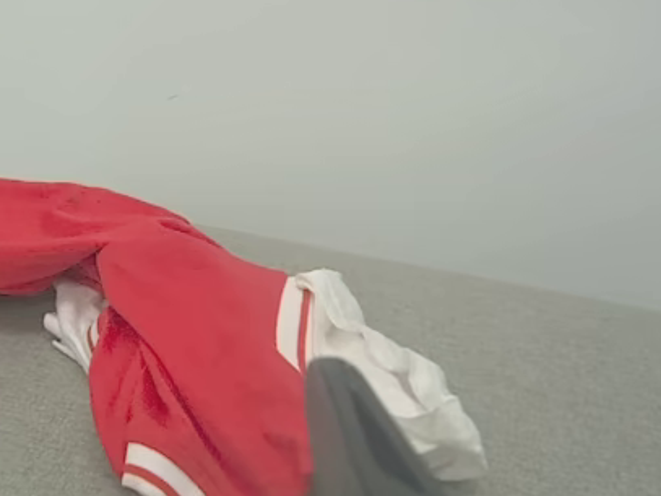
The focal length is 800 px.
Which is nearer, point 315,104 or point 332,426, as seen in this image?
point 332,426

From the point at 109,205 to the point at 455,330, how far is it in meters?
0.20

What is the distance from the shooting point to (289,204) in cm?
76.9

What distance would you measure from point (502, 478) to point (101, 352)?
0.556 feet

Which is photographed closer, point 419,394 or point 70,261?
point 419,394

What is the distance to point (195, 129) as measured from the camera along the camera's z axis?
0.76 meters

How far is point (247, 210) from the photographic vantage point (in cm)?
77.8

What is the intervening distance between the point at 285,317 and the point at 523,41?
1.383 ft

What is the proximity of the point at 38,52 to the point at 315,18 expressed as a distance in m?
0.27

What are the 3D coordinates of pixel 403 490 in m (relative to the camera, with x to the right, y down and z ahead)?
(0.007, 0.024, 0.080)

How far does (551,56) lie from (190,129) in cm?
31.5

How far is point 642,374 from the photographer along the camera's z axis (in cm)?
43.3

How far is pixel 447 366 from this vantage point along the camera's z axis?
40.6 centimetres

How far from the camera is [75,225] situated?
0.38 m

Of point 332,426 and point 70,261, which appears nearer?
point 332,426

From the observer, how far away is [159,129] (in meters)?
0.77

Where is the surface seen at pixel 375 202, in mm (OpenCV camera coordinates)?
(38, -41, 757)

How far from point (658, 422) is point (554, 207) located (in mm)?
364

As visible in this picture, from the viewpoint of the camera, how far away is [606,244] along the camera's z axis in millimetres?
739

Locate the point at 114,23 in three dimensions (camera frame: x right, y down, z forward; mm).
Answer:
(-201, -209, 737)

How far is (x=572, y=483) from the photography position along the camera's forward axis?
334 millimetres

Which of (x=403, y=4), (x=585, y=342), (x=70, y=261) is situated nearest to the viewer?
(x=70, y=261)

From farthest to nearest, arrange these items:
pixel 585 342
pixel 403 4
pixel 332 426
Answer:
pixel 403 4 > pixel 585 342 > pixel 332 426
